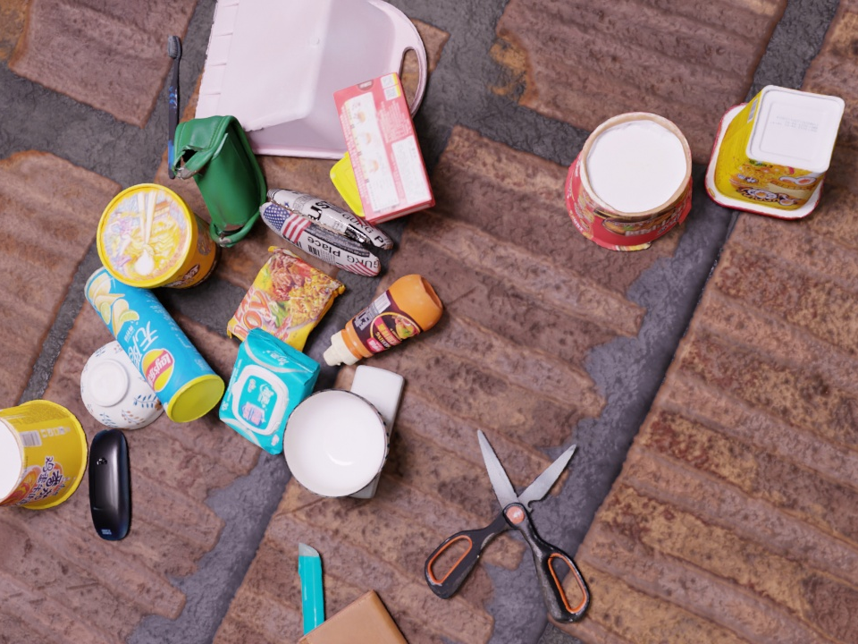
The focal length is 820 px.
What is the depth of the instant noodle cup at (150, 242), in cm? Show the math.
Opposite edges: (96, 244), (217, 244)
Physical size across the view: about 14.4 cm
Apparent size = 217 - 96 = 121 px
Depth = focal length * physical size / apparent size = 820 * 14.4 / 121 = 97.6 cm
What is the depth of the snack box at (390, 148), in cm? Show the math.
Opposite edges: (364, 81), (400, 216)
Physical size across the view: about 15.2 cm
Apparent size = sqrt((400 - 364)^2 + (216 - 81)^2) = 140 px
Depth = focal length * physical size / apparent size = 820 * 15.2 / 140 = 89.0 cm
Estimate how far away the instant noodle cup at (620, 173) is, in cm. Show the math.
Opposite edges: (628, 113), (628, 251)
Physical size across the view: about 14.7 cm
Apparent size = 251 - 113 = 138 px
Depth = focal length * physical size / apparent size = 820 * 14.7 / 138 = 87.3 cm
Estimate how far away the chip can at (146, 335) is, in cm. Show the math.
Opposite edges: (93, 272), (206, 414)
Physical size across the view: about 21.3 cm
Apparent size = sqrt((206 - 93)^2 + (414 - 272)^2) = 181 px
Depth = focal length * physical size / apparent size = 820 * 21.3 / 181 = 96.5 cm
